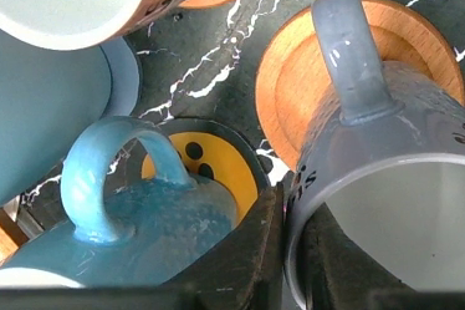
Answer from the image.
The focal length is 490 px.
Is the grey-blue coaster located at x=122, y=80 to the gripper's left or to its right? Tell me briefly. Answer: From what I can see, left.
Tell me the along-axis distance from the gripper's tips to the grey-blue coaster located at x=122, y=80. Tell me briefly. Answer: About 9.4 cm.
Give the horizontal offset in the image from the fingertips to the orange coaster located at x=292, y=85. Reply in plain English. Answer: 0.3 cm left to line up with the orange coaster located at x=292, y=85.
Robot, how far forward along the gripper's pointing direction is the orange coaster located at x=292, y=85 from your fingertips? Tell me briefly. Answer: Approx. 7.5 cm.
